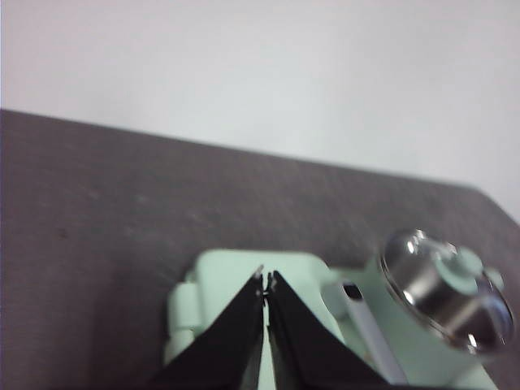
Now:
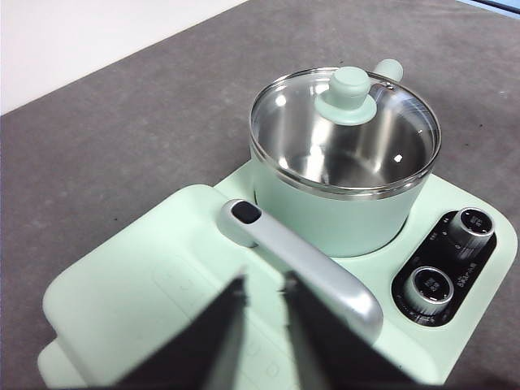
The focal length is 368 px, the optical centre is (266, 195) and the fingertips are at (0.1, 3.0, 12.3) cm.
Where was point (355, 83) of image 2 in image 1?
[473, 265]
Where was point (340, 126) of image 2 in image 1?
[445, 284]
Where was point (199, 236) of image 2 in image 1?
[305, 287]
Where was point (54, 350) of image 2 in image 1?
[190, 290]
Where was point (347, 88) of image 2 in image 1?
[465, 264]
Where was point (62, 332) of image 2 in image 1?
[204, 285]
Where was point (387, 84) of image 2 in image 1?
[490, 286]
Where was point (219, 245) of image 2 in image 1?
[316, 302]
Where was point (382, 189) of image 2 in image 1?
[452, 339]
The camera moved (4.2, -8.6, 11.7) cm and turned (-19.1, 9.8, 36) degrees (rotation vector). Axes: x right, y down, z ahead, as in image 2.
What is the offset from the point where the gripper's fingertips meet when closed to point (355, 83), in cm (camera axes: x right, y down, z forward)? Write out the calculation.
Match in image 1: (473, 265)
Lens distortion: small
Without the rotation = (473, 265) rotated by (19.1, -9.8, -36) degrees = (372, 36)
Shift in y = 36 − 83 = -47 px
Pixels from centre = 36 − 195 = -159 px
Depth = (focal length × move down − pixels from centre × move ahead) / shift = (368 × (-8.6) − (-159) × 11.7) / (-47) = (-3164.8 − (-1860.3)) / (-47) = -1304.5 / (-47) = 27.8 cm
Right of the camera = (x − centre x) × depth / focal length = (355 − 266) × 27.8 / 368 = 6.7 cm
Down from the camera = (y − centre y) × depth / focal length = (83 − 195) × 27.8 / 368 = -8.5 cm
Offset = (right, down, depth) − fingertips = (6.7, -8.5, 27.8) − (0.1, 3.0, 12.3) = (6.6, -11.5, 15.5) cm
Between the fingers? no
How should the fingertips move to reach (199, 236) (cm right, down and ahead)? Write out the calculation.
Match in image 1: (305, 287)
Lens distortion: small
Without the rotation = (305, 287) rotated by (19.1, -9.8, -36) degrees = (253, 149)
Shift in y = 149 − 236 = -87 px
Pixels from centre = 149 − 195 = -46 px
Depth = (focal length × move down − pixels from centre × move ahead) / shift = (368 × (-8.6) − (-46) × 11.7) / (-87) = (-3164.8 − (-538.2)) / (-87) = -2626.6 / (-87) = 30.2 cm
Right of the camera = (x − centre x) × depth / focal length = (199 − 266) × 30.2 / 368 = -5.5 cm
Down from the camera = (y − centre y) × depth / focal length = (236 − 195) × 30.2 / 368 = 3.4 cm
Offset = (right, down, depth) − fingertips = (-5.5, 3.4, 30.2) − (0.1, 3.0, 12.3) = (-5.6, 0.4, 17.9) cm
Between the fingers? no
